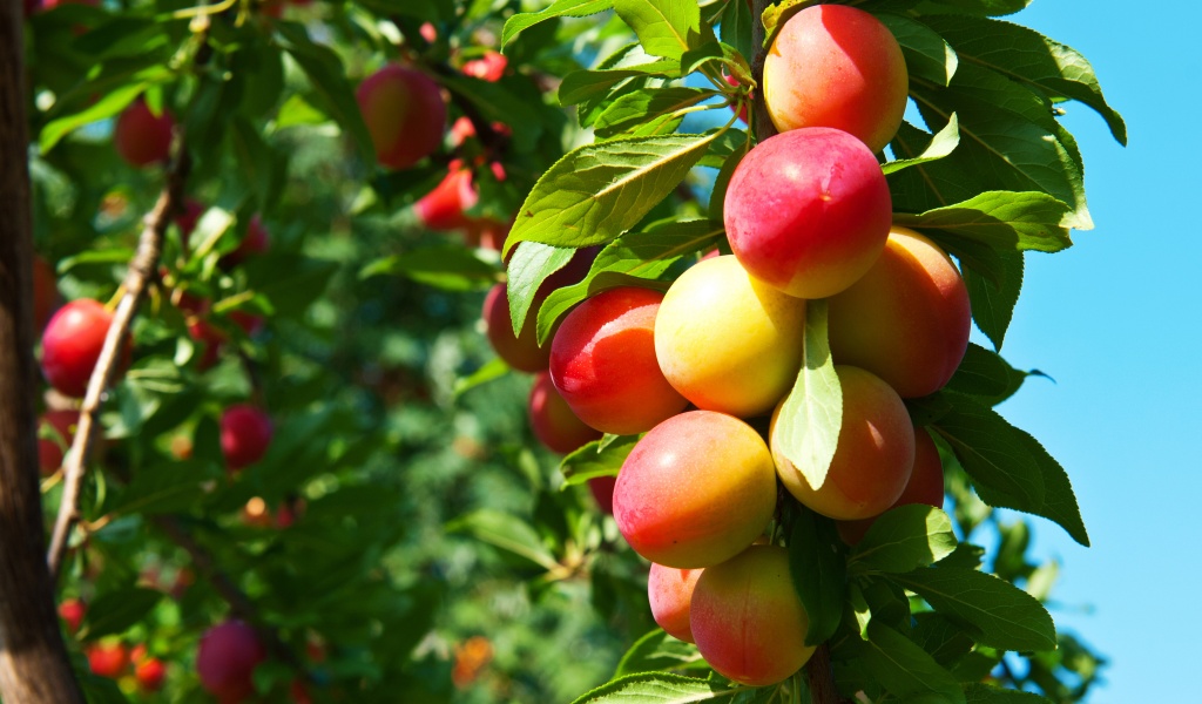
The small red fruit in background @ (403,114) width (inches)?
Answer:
1.4 in or so.
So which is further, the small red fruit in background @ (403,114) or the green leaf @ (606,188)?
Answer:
the small red fruit in background
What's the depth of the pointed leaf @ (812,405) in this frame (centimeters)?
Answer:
Around 37.6 cm.
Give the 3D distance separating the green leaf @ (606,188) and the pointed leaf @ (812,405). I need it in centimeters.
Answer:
8.5 cm or so.
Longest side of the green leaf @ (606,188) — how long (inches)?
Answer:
Probably 2.5 in.
